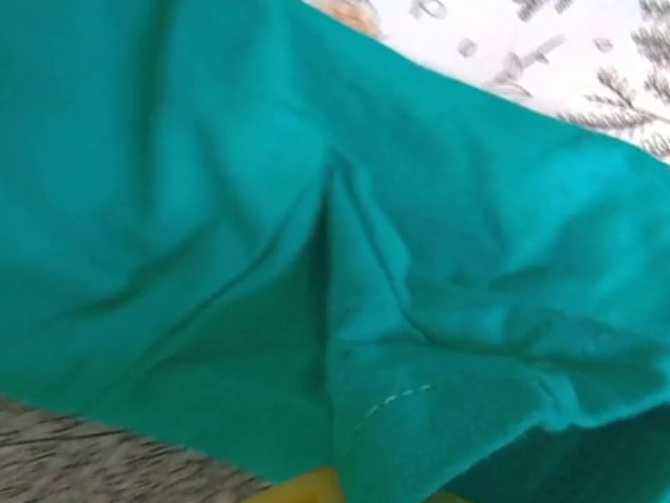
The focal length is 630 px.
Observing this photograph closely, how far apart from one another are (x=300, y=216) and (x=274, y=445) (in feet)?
0.158

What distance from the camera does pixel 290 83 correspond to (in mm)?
141

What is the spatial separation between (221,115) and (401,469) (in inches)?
3.35

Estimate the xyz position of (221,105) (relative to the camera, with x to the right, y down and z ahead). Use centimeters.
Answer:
(-2.4, -3.1, 13.5)

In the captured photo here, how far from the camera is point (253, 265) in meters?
0.134

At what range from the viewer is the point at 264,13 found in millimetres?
139

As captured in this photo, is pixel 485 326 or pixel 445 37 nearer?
pixel 485 326

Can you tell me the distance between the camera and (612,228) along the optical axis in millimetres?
145

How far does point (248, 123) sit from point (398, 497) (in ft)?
0.283

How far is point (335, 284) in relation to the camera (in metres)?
0.132

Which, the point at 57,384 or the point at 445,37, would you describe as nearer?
the point at 57,384

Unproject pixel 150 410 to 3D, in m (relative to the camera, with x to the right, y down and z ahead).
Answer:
(-0.038, 0.033, 0.128)

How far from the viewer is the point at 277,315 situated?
0.133 metres

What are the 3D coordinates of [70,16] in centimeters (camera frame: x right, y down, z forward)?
(-5.8, -5.2, 13.9)

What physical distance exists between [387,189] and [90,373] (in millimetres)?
74

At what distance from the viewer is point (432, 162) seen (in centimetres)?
14.0

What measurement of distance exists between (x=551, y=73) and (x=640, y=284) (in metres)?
0.056

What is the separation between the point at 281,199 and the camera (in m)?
0.136

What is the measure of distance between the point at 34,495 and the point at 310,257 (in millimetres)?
74

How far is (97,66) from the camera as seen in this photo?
138 millimetres

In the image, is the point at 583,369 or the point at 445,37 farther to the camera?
the point at 445,37
